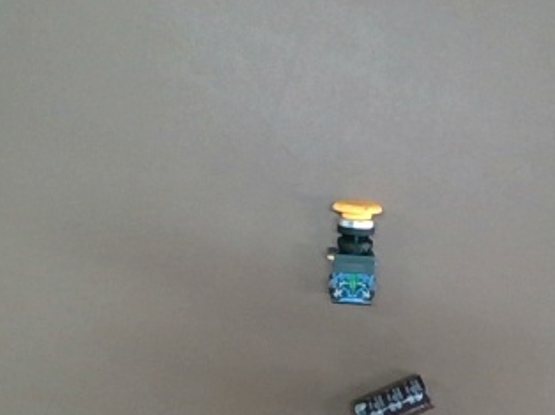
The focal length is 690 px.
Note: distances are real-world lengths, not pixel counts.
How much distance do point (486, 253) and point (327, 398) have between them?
0.589ft

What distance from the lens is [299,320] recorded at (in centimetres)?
56.4

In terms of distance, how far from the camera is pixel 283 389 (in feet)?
1.87

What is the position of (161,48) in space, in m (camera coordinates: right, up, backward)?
(-0.090, 0.125, -0.556)

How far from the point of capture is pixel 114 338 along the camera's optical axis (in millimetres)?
576

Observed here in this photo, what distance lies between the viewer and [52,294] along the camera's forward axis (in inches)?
22.74

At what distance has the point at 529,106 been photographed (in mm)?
538

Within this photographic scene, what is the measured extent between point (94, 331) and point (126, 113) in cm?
18.1

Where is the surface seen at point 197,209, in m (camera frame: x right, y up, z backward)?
(-0.064, -0.002, -0.563)

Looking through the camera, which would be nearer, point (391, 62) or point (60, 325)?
point (391, 62)

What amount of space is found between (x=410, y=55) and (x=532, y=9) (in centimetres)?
10.3

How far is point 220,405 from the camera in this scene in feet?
1.88

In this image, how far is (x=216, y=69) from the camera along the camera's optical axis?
21.82 inches

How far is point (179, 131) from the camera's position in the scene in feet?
1.84

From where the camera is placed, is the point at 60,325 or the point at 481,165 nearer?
the point at 481,165

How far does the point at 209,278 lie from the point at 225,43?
7.43 inches

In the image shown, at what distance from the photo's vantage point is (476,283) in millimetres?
551

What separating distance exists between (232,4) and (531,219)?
295 mm

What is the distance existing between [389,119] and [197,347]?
245 millimetres

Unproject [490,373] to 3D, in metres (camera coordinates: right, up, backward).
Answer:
(0.179, -0.139, -0.555)
